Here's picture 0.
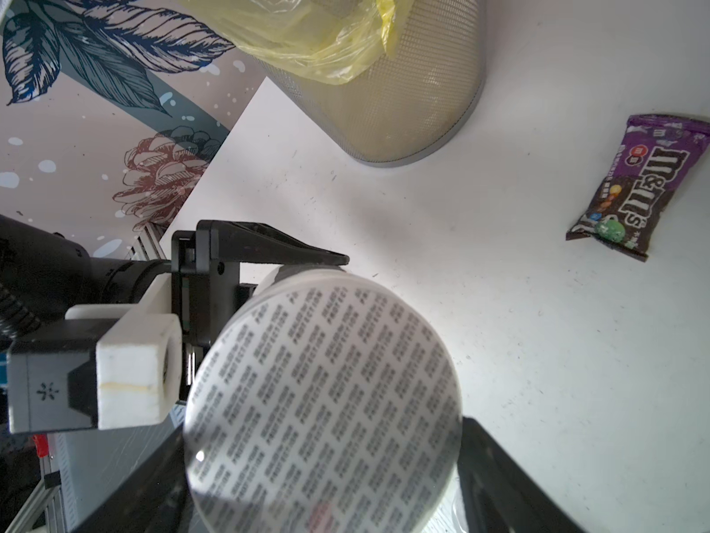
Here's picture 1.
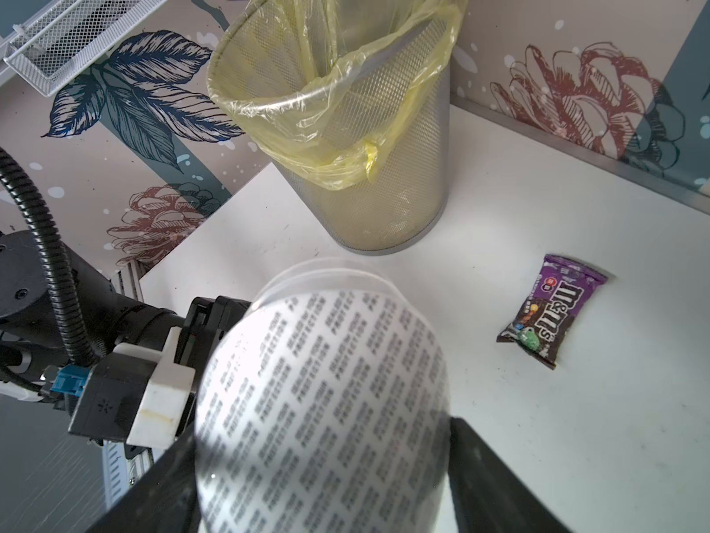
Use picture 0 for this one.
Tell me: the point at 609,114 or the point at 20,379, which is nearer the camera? The point at 20,379
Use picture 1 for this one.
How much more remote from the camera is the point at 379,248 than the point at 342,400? Around 0.387m
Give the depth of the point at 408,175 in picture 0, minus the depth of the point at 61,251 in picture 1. 0.266m
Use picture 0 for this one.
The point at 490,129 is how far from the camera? Around 0.368m
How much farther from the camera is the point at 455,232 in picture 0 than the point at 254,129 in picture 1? 0.104m
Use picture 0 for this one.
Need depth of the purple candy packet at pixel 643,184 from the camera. Around 0.279m
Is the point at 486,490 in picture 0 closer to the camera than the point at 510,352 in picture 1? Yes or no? Yes
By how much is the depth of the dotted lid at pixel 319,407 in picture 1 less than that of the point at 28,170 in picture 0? 0.394m
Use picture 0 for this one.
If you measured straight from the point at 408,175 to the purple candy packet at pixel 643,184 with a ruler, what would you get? Around 0.221m
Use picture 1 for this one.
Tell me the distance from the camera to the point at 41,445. Around 0.514m
